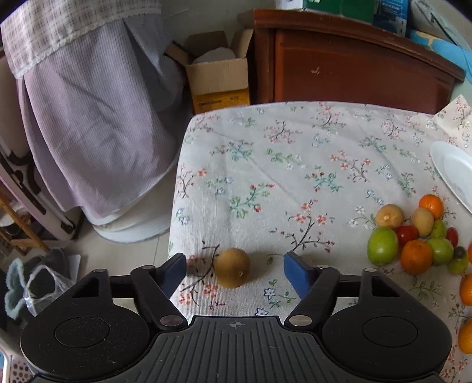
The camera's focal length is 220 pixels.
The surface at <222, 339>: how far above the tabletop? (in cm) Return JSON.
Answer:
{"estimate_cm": 9.8}
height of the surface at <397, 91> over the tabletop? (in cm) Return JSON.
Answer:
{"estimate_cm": 5.8}
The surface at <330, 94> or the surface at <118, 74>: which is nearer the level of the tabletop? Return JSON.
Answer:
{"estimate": "surface at <330, 94>"}
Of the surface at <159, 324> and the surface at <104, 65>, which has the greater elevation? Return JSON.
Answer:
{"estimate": "surface at <104, 65>"}
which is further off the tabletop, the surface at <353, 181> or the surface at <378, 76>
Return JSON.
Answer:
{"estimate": "surface at <378, 76>"}
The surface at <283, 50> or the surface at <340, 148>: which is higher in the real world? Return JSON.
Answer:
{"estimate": "surface at <283, 50>"}
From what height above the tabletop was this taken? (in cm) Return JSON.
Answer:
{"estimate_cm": 16.3}
